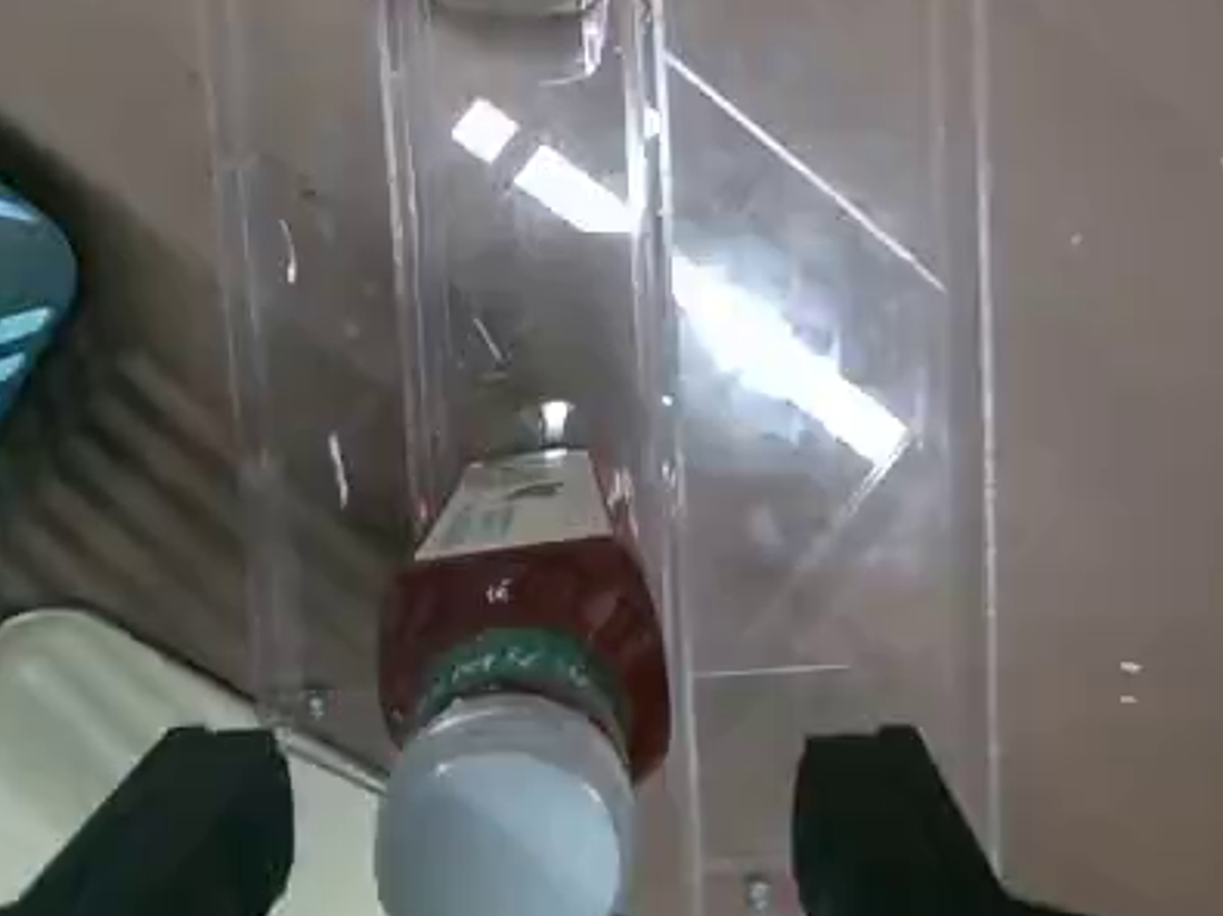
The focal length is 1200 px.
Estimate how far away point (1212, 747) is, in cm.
47.3
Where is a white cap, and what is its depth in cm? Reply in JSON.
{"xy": [506, 815], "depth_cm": 17.8}
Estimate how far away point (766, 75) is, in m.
0.442
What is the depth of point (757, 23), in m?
0.440
